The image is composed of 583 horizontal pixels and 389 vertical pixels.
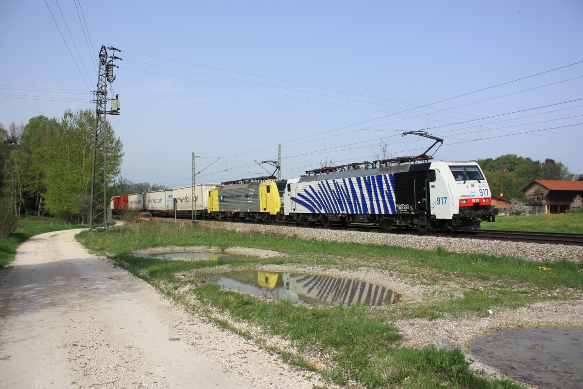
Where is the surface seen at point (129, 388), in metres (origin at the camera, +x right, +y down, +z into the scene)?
(-1.86, 2.22, 4.35)

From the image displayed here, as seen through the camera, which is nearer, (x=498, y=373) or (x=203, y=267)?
(x=498, y=373)

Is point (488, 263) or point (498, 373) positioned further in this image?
point (488, 263)

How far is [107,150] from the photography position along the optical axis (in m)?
41.0

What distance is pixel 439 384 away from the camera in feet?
13.9

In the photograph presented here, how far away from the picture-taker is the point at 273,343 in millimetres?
5934

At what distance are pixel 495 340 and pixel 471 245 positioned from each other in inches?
358

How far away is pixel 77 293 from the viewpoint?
9.20 m

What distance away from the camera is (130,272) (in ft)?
40.9

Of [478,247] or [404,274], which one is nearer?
[404,274]

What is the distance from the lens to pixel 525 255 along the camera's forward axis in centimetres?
1273

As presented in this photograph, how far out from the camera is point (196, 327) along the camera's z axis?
21.8 feet

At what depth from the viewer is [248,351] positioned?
217 inches

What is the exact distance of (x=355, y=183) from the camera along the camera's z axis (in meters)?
22.1

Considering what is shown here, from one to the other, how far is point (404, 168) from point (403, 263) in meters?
7.30

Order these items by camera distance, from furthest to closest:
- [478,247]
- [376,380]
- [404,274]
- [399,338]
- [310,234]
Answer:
[310,234]
[478,247]
[404,274]
[399,338]
[376,380]

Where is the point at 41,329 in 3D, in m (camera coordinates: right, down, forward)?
(-4.23, 2.28, 6.41)

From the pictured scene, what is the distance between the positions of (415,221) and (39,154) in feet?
186

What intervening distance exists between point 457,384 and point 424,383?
14.1 inches

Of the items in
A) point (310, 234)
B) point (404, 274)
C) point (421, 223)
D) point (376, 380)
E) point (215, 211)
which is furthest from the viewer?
point (215, 211)

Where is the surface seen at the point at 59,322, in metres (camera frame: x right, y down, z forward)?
(-4.19, 2.31, 6.85)

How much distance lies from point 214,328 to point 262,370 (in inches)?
77.2

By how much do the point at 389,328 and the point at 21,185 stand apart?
213ft
